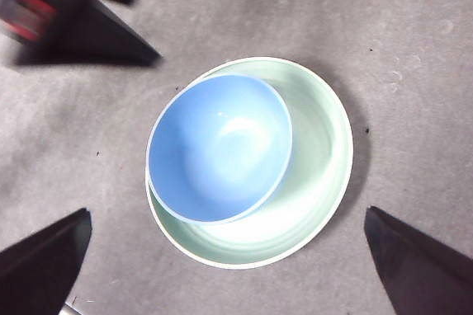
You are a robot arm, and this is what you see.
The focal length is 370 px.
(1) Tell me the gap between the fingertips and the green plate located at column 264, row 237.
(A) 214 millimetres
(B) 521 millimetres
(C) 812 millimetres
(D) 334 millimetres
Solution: (A) 214 millimetres
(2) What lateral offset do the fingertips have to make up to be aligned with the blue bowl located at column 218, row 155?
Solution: 10 millimetres left
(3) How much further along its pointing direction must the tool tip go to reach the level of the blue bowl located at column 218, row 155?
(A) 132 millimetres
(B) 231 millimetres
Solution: (B) 231 millimetres
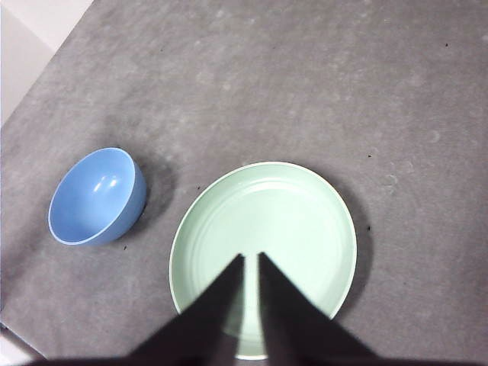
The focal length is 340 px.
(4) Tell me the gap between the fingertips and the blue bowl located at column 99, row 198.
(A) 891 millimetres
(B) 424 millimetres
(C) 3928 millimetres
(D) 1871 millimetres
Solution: (B) 424 millimetres
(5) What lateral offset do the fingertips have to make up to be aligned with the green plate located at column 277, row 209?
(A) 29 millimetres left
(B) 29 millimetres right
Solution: (B) 29 millimetres right
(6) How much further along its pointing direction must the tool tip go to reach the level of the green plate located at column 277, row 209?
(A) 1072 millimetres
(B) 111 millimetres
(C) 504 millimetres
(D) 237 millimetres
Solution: (D) 237 millimetres
